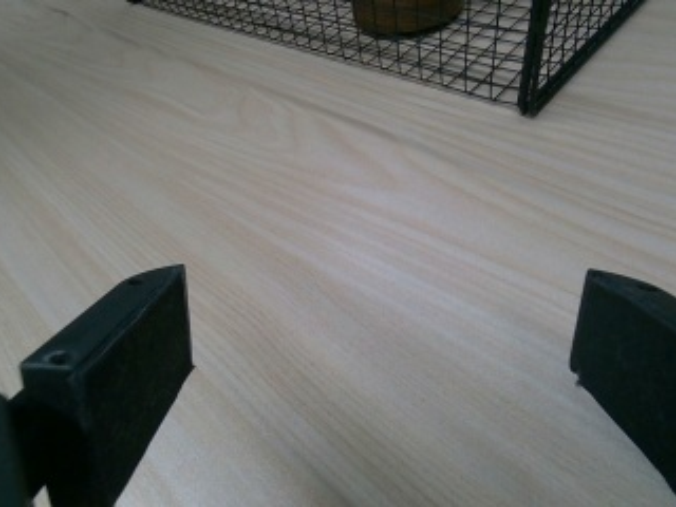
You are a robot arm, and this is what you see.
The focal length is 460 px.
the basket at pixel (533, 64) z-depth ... 0.185 m.
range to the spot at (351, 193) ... 0.194 m.
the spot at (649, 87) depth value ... 0.204 m.
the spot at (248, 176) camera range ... 0.213 m.
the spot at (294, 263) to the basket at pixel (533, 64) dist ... 0.125 m.
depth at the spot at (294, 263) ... 0.174 m.
